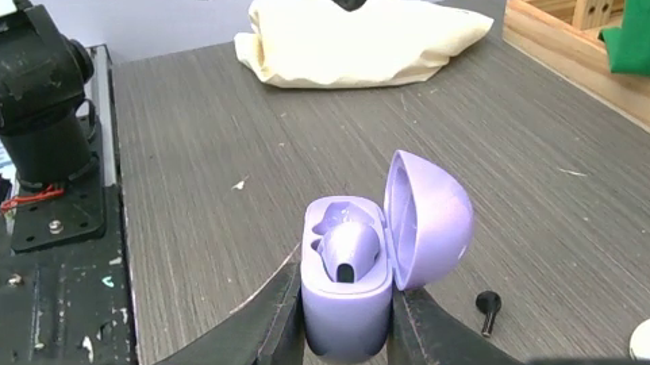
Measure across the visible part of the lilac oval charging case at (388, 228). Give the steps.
Physical size ≈ 4.5 cm
Edge pixels: (305, 321), (442, 169)
Size in the image = √((442 − 305)² + (321 − 169)²) = 205 px
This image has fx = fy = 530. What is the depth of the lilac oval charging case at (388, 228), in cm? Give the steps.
Depth = focal length × physical size ÷ size in the image = 530 × 4.5 ÷ 205 = 11.6 cm
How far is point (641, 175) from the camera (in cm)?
45.7
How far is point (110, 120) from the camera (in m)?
0.566
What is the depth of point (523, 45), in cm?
64.2
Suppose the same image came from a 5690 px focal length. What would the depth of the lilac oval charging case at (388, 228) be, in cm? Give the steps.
Depth = focal length × physical size ÷ size in the image = 5690 × 4.5 ÷ 205 = 124.9 cm
